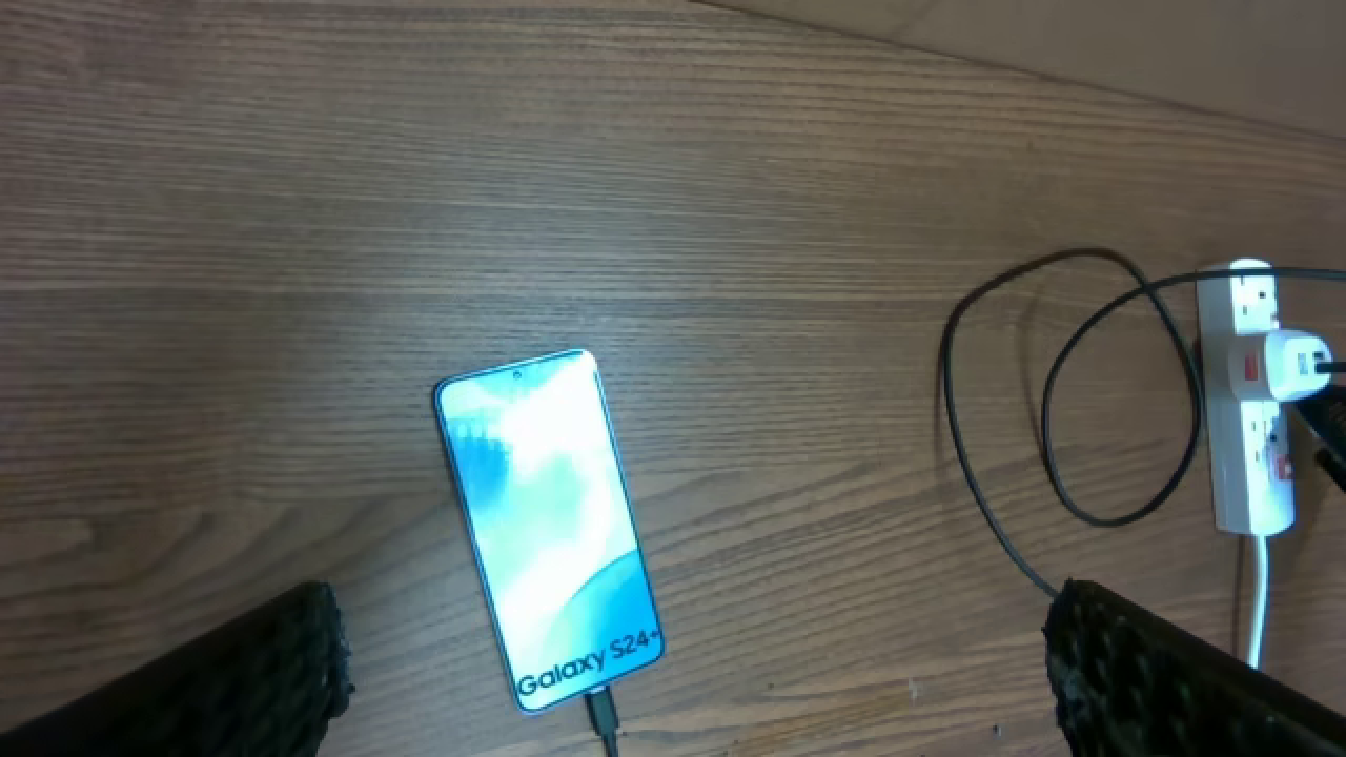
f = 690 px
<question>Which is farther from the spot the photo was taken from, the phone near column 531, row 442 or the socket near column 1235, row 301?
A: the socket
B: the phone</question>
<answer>A</answer>
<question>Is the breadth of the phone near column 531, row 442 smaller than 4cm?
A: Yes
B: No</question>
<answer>B</answer>
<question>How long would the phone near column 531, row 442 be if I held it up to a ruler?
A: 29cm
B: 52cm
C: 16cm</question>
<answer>C</answer>
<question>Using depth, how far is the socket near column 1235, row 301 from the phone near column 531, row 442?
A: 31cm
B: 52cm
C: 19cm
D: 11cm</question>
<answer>B</answer>
